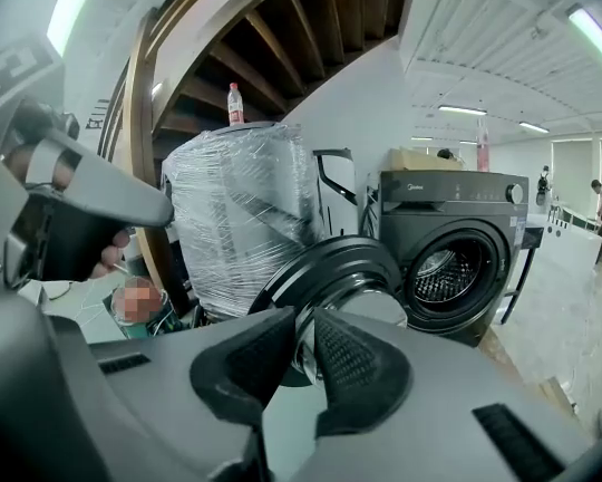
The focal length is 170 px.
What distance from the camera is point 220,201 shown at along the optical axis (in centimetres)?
58.1

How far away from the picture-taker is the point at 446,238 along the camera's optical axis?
0.43m

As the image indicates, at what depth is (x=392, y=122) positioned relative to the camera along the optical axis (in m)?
1.40

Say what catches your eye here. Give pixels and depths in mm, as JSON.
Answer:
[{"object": "door", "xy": [336, 268], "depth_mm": 332}]

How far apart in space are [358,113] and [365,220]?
128.1cm

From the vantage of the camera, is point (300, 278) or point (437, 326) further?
point (437, 326)

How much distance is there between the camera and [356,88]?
1313 mm

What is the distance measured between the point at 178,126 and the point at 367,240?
138.1 cm

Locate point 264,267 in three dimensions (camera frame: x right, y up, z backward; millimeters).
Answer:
(-139, -101, -639)

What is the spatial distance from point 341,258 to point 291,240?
309 mm

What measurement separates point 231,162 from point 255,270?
413 millimetres

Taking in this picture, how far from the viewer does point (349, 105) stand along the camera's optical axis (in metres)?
1.40

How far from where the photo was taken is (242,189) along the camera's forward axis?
0.56 meters

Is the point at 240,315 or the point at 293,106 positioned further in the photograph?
the point at 293,106

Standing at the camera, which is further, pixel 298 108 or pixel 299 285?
pixel 298 108

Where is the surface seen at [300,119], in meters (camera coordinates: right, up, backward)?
(-0.011, 1.294, -1.546)

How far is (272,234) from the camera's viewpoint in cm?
60.2

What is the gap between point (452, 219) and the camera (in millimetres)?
405
